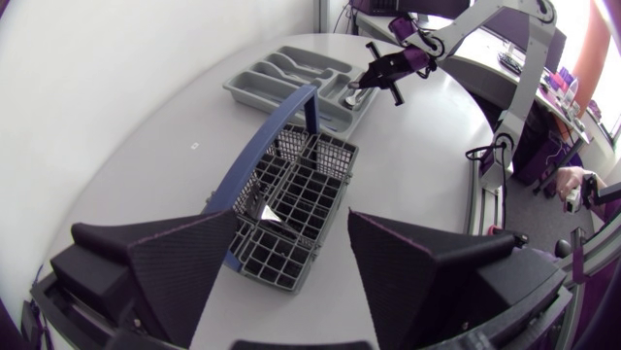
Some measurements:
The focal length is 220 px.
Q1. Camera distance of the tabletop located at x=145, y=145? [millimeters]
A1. Around 504 millimeters.

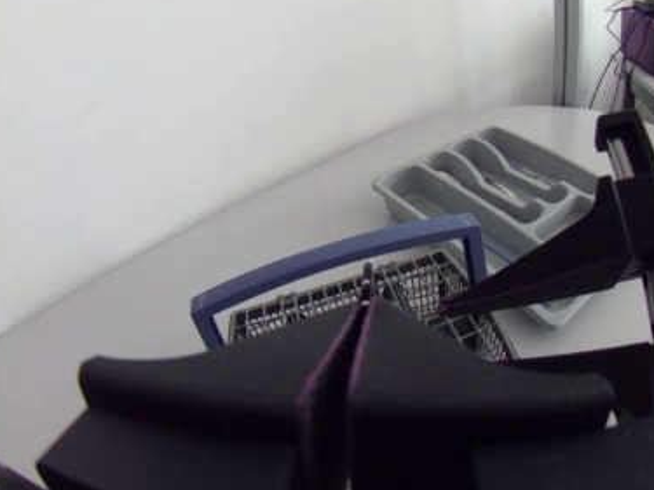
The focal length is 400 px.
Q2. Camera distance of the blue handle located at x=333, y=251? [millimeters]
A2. Around 256 millimeters.

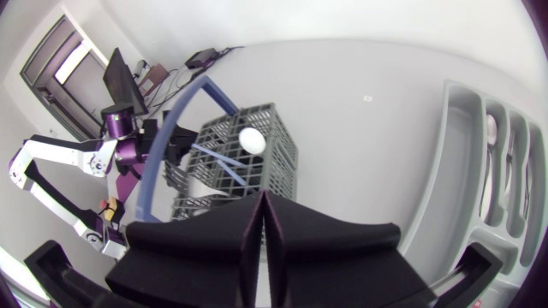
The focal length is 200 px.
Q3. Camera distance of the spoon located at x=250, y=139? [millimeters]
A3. Around 253 millimeters.

